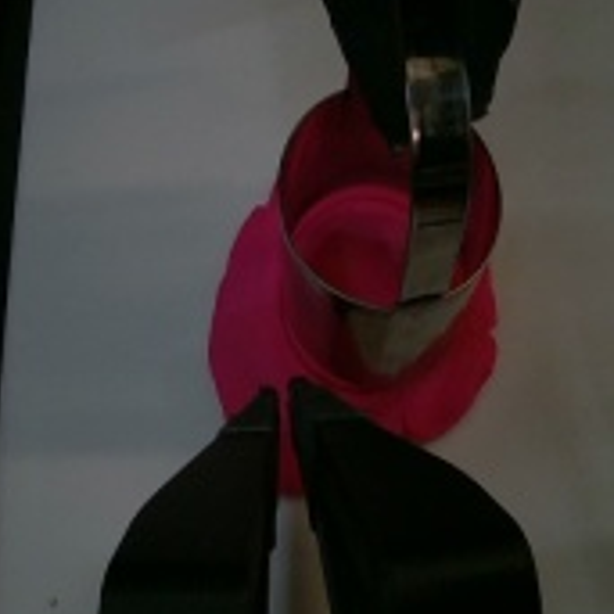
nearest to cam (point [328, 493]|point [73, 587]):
point [328, 493]
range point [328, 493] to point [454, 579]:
4 cm
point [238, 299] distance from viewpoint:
16 cm
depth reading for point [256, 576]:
8 cm
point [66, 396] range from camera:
17 cm
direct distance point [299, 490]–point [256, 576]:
8 cm
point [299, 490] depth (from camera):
15 cm
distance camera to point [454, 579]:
7 cm
